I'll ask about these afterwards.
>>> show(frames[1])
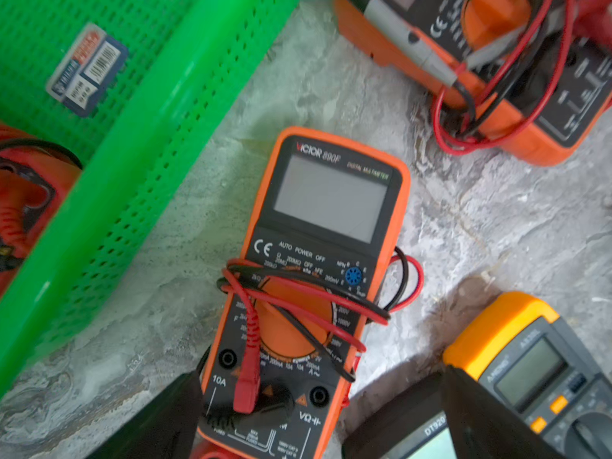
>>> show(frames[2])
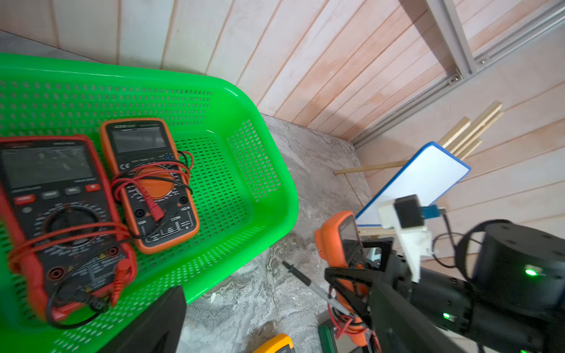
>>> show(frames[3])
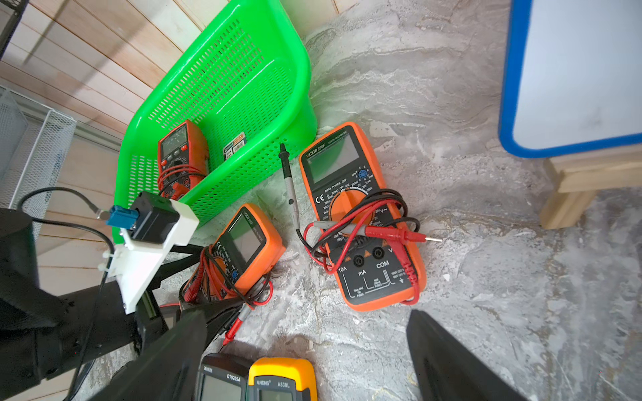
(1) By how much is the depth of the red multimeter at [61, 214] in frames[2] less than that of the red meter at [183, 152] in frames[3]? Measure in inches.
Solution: 7.5
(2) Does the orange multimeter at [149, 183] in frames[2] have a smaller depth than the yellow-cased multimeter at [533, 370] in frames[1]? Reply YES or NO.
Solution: NO
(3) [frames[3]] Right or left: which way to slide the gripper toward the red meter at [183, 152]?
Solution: left
